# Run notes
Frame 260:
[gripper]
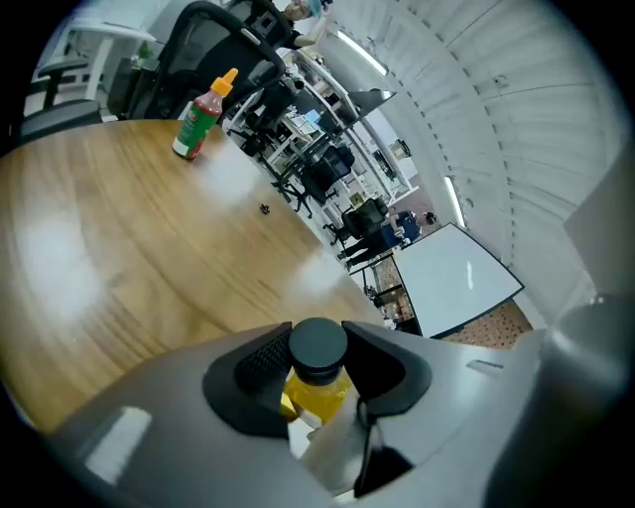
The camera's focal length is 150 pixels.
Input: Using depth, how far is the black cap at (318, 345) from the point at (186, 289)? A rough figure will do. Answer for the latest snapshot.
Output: ~167 millimetres
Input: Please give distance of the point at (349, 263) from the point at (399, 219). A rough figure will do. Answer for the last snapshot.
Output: ~1155 millimetres
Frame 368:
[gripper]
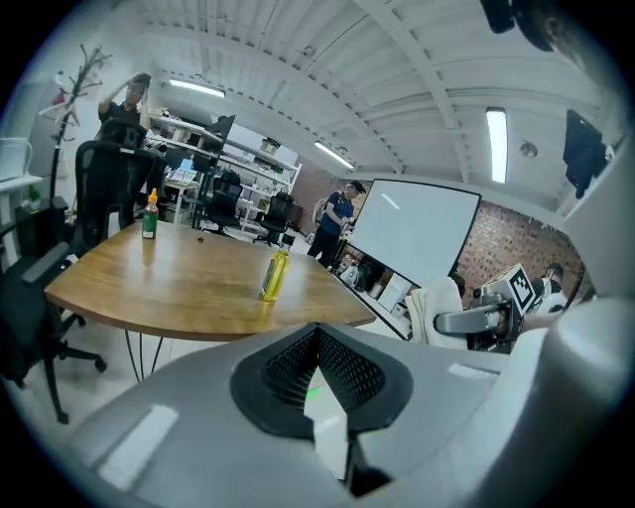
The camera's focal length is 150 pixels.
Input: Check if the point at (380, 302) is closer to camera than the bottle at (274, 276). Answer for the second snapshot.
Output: No
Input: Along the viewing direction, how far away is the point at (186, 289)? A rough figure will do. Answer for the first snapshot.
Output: ~140 millimetres
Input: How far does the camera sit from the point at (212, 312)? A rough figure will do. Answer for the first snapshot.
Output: ~154 millimetres
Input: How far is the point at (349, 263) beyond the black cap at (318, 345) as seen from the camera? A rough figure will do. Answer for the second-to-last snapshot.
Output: ~2655 millimetres
